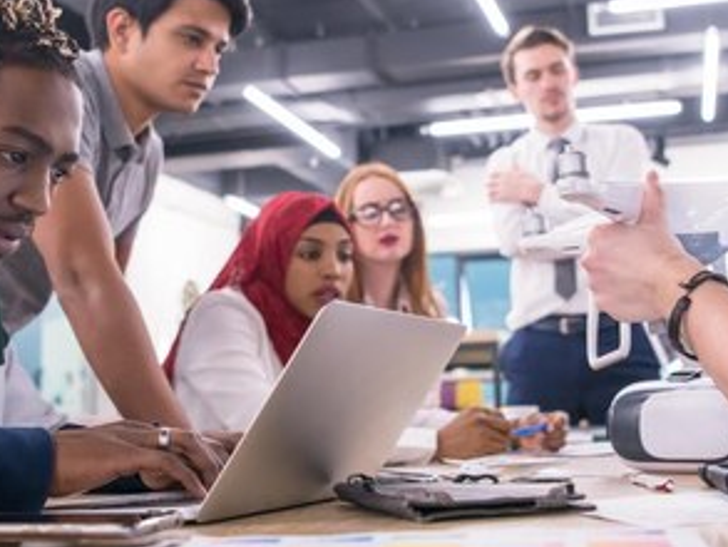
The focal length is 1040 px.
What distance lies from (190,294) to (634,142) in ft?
24.3

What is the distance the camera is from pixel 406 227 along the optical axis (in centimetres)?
327

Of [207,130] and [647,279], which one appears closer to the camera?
[647,279]

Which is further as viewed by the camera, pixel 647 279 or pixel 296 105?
pixel 296 105

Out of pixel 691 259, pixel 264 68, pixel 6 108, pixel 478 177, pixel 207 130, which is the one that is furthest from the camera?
pixel 478 177

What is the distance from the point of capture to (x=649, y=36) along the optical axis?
287 inches

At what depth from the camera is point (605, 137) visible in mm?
3640

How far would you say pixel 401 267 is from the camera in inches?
132

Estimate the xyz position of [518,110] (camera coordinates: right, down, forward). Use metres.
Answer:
(1.36, -1.44, 9.07)

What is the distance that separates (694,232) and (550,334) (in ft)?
6.60

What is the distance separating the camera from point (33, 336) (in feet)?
30.2

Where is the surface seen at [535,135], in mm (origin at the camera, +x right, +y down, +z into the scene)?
(628, -505, 3755)

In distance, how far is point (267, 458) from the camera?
3.26 feet

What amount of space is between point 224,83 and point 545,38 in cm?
471

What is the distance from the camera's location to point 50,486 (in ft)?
3.16

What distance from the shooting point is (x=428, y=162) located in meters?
10.4

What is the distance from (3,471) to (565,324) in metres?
2.47

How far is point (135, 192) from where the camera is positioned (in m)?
2.39

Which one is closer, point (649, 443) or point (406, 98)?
point (649, 443)

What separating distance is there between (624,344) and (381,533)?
2.47 ft

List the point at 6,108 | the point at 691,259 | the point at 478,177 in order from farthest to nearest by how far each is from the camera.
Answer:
the point at 478,177 → the point at 6,108 → the point at 691,259

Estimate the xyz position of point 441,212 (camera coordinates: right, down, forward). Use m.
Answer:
(0.88, -0.70, 11.75)

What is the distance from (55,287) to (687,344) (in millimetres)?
1266
